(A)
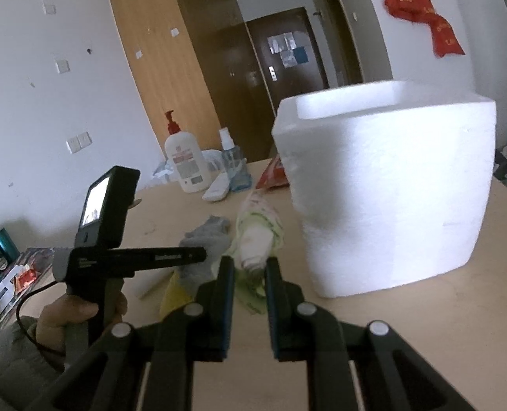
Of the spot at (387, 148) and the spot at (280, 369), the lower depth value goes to the spot at (387, 148).
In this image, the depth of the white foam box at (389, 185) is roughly 13.8 centimetres.
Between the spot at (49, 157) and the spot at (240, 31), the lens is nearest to the spot at (49, 157).
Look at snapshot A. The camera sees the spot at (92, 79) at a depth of 118.8 centimetres.
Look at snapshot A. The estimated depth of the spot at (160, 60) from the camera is 149.0 centimetres.
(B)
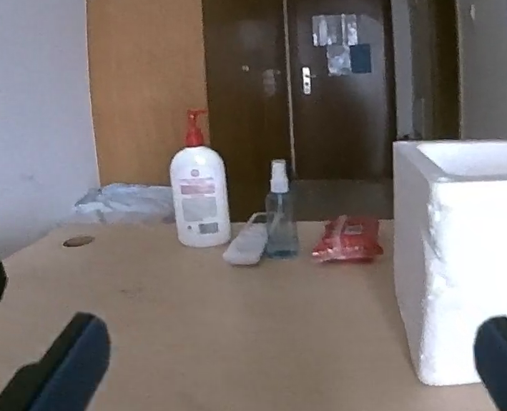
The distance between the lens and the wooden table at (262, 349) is 38.0 centimetres.
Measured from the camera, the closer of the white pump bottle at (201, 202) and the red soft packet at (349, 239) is the red soft packet.
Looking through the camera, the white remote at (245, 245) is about 58.6 centimetres away.
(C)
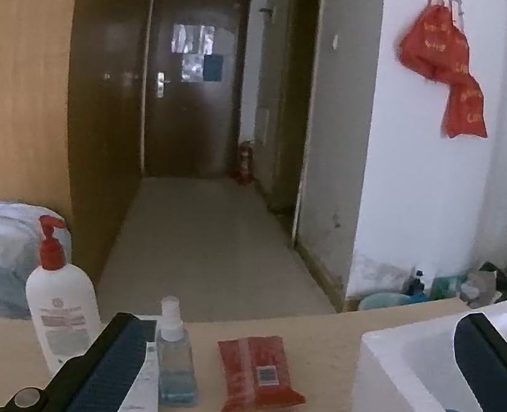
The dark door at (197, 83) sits 381.8 centimetres from the camera.
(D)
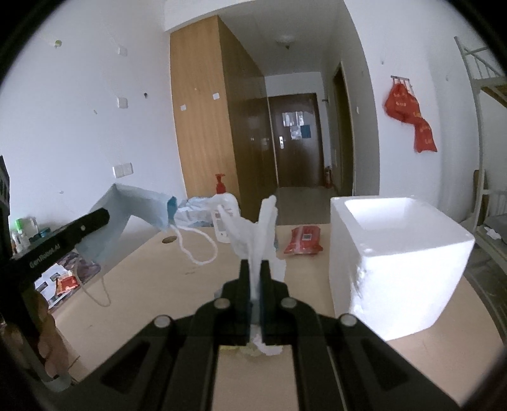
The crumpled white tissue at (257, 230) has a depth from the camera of 13.2 centimetres.
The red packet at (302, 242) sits 43.5 centimetres from the camera.
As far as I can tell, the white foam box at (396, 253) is 13.8 centimetres from the camera.
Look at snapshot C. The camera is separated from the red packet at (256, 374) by 38.1 centimetres.
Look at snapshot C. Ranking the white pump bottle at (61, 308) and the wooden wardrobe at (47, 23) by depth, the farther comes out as the wooden wardrobe.
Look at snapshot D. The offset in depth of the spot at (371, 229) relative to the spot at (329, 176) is -347.1 centimetres.
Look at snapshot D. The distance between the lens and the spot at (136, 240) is 128.1 centimetres.
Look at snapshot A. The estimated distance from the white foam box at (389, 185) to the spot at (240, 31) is 359.8 centimetres.
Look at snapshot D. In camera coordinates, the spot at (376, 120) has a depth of 121.7 centimetres.
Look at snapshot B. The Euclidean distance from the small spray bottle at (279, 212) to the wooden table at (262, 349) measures 22.9 centimetres.
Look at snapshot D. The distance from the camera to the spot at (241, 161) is 188.3 centimetres.
